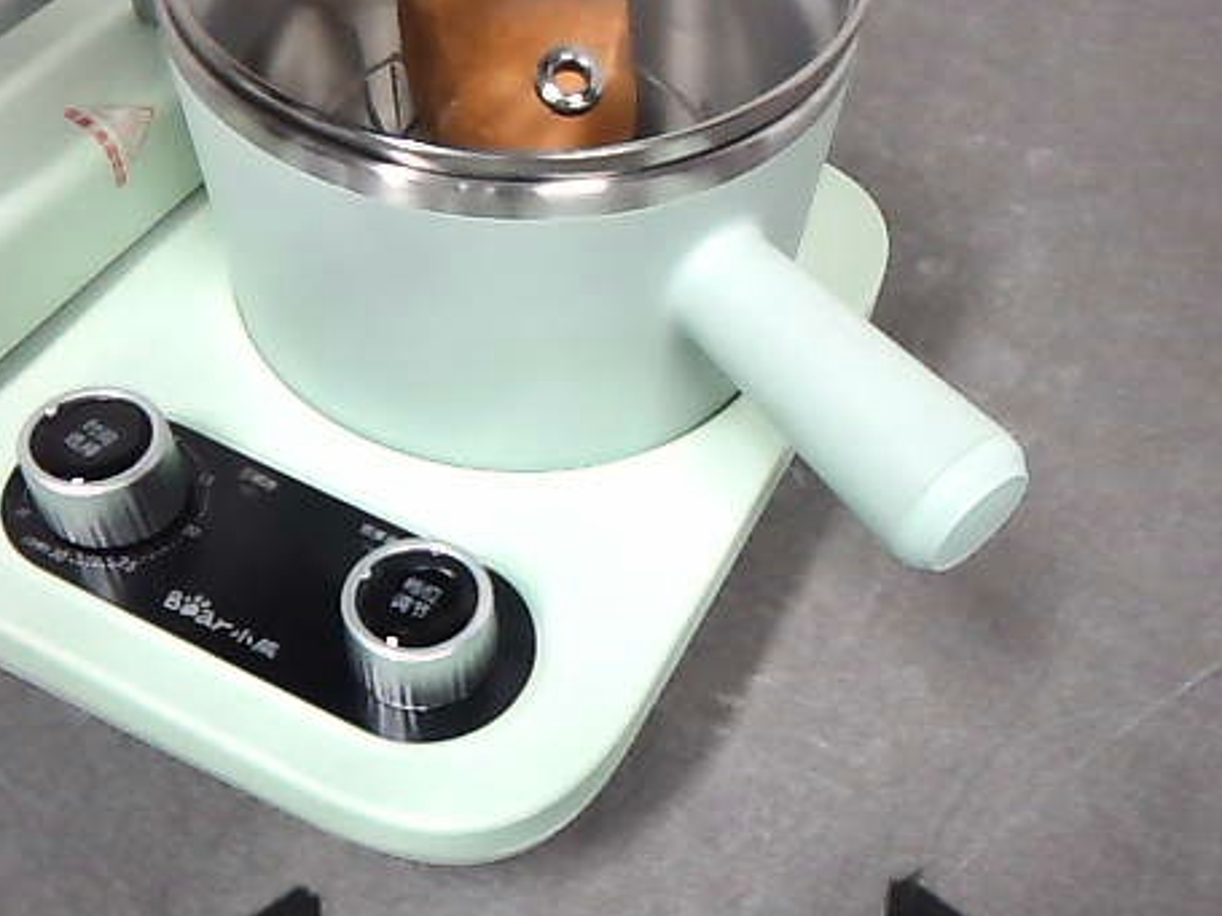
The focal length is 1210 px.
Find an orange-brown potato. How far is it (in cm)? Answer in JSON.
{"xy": [503, 60], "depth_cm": 27.7}
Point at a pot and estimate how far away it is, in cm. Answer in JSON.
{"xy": [503, 294], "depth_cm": 25.9}
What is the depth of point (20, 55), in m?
0.313
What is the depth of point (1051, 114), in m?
0.504
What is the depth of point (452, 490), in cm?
30.4
